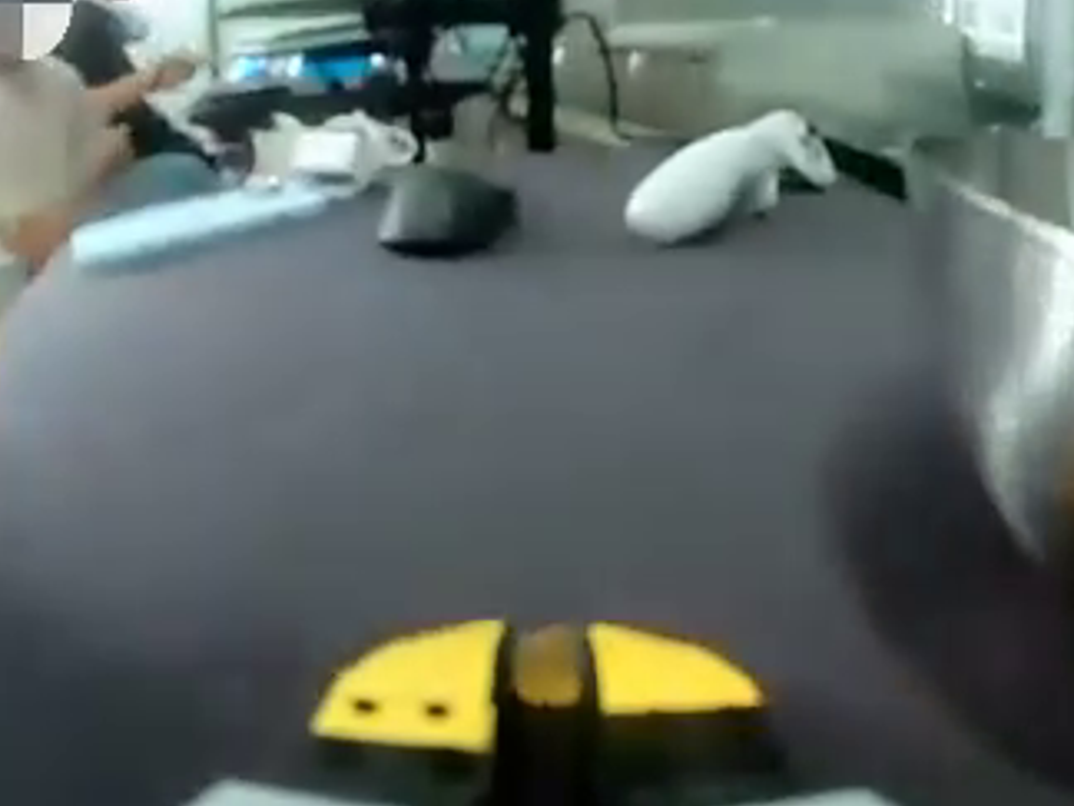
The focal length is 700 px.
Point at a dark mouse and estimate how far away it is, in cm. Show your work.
Location: (442, 203)
Edges: (382, 210), (515, 210)
Size in the image = 515 - 382 = 133 px
Real size ≈ 7.2 cm
Depth = focal length · real size / size in the image = 700 · 7.2 / 133 = 37.9 cm
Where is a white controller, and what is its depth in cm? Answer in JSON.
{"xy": [734, 177], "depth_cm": 38.0}
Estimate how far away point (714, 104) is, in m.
0.898
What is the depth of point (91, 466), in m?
0.177
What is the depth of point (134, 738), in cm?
9.6
